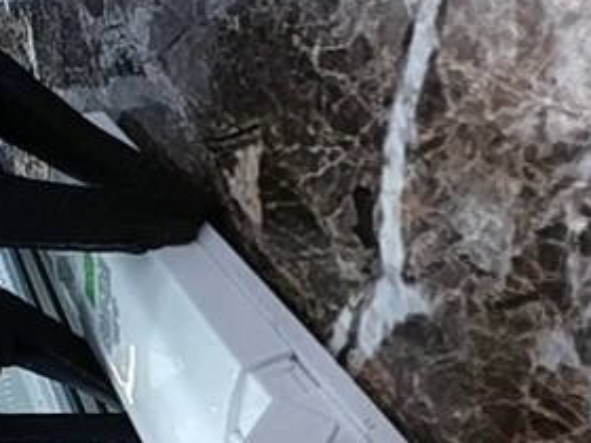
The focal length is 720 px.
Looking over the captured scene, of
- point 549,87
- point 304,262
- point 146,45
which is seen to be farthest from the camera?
point 146,45

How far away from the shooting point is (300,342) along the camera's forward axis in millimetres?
113

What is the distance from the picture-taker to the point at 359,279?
0.10 m

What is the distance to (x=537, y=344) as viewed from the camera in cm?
7.8

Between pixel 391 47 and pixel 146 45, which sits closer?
pixel 391 47

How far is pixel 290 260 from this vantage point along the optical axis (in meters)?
0.12

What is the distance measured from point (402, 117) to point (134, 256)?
0.07 m

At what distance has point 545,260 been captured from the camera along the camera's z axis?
7.5 cm

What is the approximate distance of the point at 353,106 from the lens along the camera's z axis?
0.10 meters

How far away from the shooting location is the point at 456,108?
0.270 feet

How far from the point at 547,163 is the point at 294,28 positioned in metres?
0.05

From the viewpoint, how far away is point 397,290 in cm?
9.8

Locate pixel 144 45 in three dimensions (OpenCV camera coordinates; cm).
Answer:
(-3.3, -4.0, 15.6)

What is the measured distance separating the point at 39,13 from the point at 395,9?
17.6 centimetres

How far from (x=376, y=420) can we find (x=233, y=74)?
6.3 centimetres

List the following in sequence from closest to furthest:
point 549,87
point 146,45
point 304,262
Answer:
1. point 549,87
2. point 304,262
3. point 146,45

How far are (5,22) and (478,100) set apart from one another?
252 mm

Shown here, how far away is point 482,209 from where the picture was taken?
0.08 metres

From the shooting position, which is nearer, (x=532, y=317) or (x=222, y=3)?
(x=532, y=317)

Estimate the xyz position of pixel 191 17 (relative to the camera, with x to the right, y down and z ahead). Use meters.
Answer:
(-0.019, -0.039, 0.134)

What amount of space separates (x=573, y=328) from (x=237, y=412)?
5.7cm

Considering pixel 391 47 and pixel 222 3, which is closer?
pixel 391 47

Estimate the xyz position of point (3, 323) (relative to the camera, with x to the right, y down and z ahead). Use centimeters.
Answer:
(-8.0, 2.8, 18.5)
